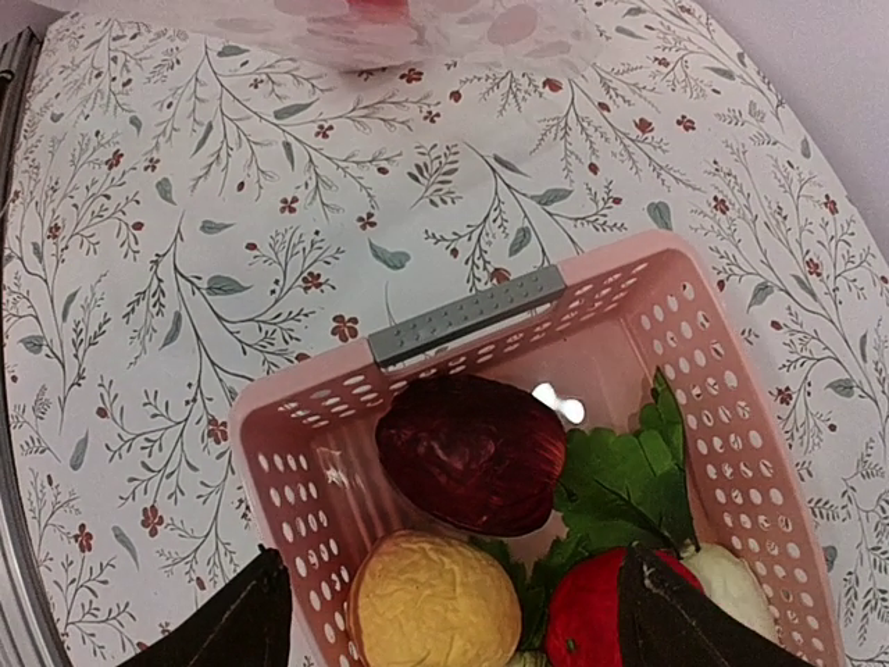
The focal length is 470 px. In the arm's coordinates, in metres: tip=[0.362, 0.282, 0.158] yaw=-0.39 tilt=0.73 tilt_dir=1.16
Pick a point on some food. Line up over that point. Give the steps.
Food: at (470, 445)
Spot straight below the gripper: (448, 523)
Error right in the image ≈ 0.010 m
Error up in the image ≈ 0.032 m
Image right, in the arm's axes = (cos(yaw), sin(yaw)) = (cos(-0.39), sin(-0.39)) = (0.925, -0.380)
Image up, in the arm's axes = (-sin(yaw), cos(yaw)) = (0.380, 0.925)
Move = error right × image right + error up × image up = 0.010 × (0.925, -0.380) + 0.032 × (0.380, 0.925) = (0.021, 0.026) m
Goal = tip + move = (0.362, 0.282) + (0.021, 0.026) = (0.383, 0.308) m
Distance to move = √(0.021² + 0.026²) = 0.033 m
Lined up before moving (within 0.02 m)? 0.033 ≥ 0.02, so no
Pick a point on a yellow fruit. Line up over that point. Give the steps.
Yellow fruit: at (434, 603)
Spot straight below the gripper: (448, 523)
Error right in the image ≈ -0.006 m
Error up in the image ≈ -0.028 m
Image right, in the arm's axes = (cos(yaw), sin(yaw)) = (cos(-0.39), sin(-0.39)) = (0.925, -0.380)
Image up, in the arm's axes = (-sin(yaw), cos(yaw)) = (0.380, 0.925)
Move = error right × image right + error up × image up = -0.006 × (0.925, -0.380) + (-0.028) × (0.380, 0.925) = (-0.016, -0.024) m
Goal = tip + move = (0.362, 0.282) + (-0.016, -0.024) = (0.346, 0.258) m
Distance to move = √((-0.016)² + (-0.024)²) = 0.029 m
Lined up before moving (within 0.02 m)? 0.029 ≥ 0.02, so no
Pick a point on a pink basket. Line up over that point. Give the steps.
Pink basket: at (634, 309)
Spot straight below the gripper: (448, 523)
Error right in the image ≈ 0.105 m
Error up in the image ≈ 0.104 m
Image right, in the arm's axes = (cos(yaw), sin(yaw)) = (cos(-0.39), sin(-0.39)) = (0.925, -0.380)
Image up, in the arm's axes = (-sin(yaw), cos(yaw)) = (0.380, 0.925)
Move = error right × image right + error up × image up = 0.105 × (0.925, -0.380) + 0.104 × (0.380, 0.925) = (0.137, 0.056) m
Goal = tip + move = (0.362, 0.282) + (0.137, 0.056) = (0.499, 0.338) m
Distance to move = √(0.137² + 0.056²) = 0.148 m
Lined up before moving (within 0.02 m)? 0.148 ≥ 0.02, so no
